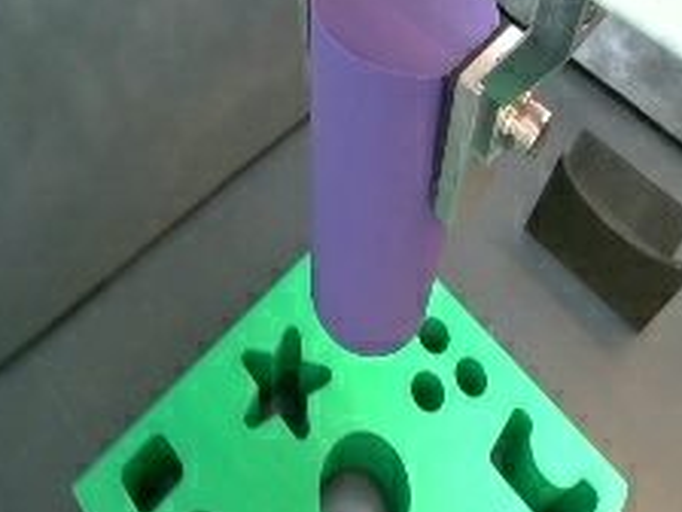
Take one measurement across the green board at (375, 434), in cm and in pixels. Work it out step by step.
True span ≈ 27.8 cm
Edge pixels: (126, 434), (580, 434)
Span in pixels = 580 - 126 = 454 px
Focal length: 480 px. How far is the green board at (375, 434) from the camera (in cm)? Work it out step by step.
Distance = focal length · true span / span in pixels = 480 · 27.8 / 454 = 29.4 cm
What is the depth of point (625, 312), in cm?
41.6
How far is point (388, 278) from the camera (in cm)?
15.9
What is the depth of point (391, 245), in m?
0.149
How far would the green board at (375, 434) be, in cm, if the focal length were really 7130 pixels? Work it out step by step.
Distance = focal length · true span / span in pixels = 7130 · 27.8 / 454 = 436.6 cm
